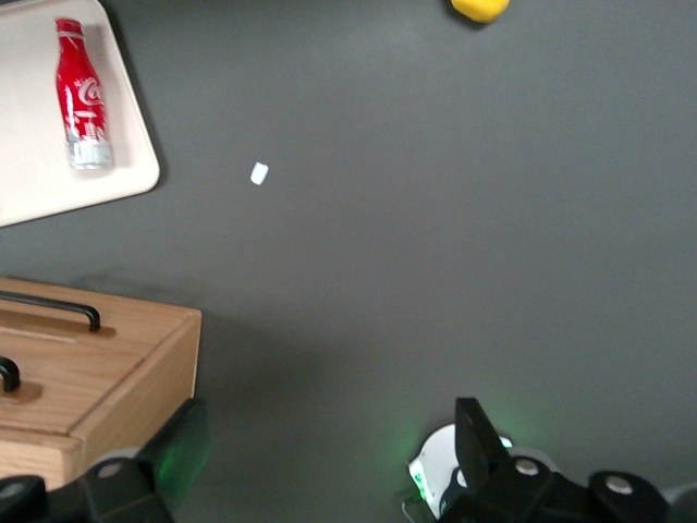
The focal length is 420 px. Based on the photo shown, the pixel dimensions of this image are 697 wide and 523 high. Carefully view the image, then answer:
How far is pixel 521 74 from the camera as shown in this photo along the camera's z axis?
0.582 m

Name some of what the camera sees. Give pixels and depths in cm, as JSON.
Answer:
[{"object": "tray", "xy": [45, 184], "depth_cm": 61.1}]

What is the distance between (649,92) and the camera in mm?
586

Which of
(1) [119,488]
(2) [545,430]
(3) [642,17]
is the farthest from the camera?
(2) [545,430]

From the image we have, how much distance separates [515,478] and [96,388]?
437mm

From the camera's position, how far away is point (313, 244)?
2.116 feet

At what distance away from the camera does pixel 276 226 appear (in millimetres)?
636

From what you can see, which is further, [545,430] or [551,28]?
[545,430]

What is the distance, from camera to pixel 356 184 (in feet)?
2.046

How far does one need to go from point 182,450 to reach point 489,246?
59.4cm

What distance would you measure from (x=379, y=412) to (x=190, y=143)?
0.526 metres

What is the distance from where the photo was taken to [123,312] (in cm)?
59.2

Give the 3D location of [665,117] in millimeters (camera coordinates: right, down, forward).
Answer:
(448, -208, 595)

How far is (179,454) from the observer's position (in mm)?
116

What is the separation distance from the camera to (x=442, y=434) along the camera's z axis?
2.365 feet

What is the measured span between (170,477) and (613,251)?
70.6 centimetres

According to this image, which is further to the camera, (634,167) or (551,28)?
(634,167)

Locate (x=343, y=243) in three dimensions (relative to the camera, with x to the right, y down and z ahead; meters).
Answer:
(-0.015, -0.029, 0.646)
